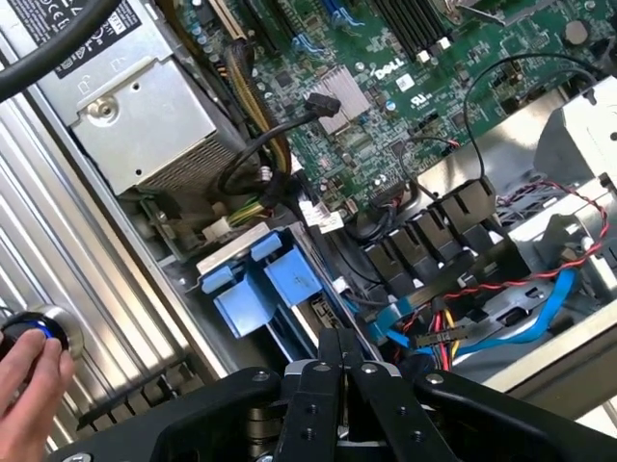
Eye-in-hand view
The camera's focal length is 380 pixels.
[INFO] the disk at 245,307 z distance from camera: 207 mm
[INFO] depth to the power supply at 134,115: 191 mm
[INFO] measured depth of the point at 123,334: 374 mm
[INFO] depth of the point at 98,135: 192 mm
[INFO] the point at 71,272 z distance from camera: 370 mm
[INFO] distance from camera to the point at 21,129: 362 mm
